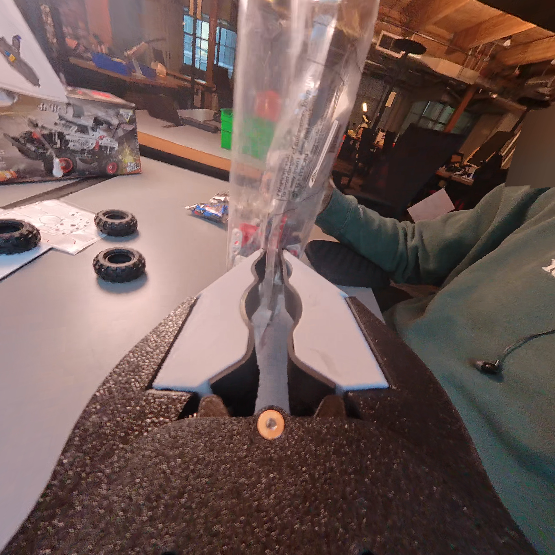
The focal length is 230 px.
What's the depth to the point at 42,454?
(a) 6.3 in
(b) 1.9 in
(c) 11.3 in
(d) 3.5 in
a
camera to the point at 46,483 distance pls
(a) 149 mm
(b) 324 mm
a
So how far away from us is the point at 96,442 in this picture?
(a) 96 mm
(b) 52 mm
b
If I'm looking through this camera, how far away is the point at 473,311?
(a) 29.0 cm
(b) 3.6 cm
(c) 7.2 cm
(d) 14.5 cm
a
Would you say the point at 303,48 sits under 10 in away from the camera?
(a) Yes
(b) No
a
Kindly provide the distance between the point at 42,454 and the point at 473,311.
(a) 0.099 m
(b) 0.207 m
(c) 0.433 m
c
